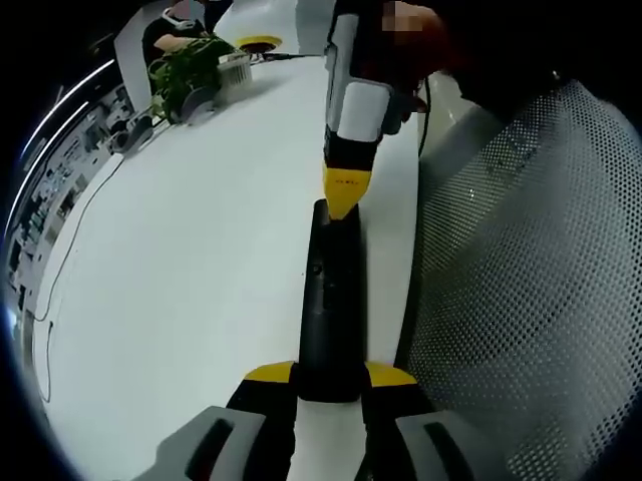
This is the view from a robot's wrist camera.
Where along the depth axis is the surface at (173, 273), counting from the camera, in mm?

About 159 mm.

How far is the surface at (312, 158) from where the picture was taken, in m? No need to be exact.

About 0.23 m.

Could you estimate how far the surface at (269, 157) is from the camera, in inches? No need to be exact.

About 9 in.

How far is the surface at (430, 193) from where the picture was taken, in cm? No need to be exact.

About 19 cm.

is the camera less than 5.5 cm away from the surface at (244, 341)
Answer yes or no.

No.

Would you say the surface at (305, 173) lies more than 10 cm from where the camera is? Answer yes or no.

Yes.

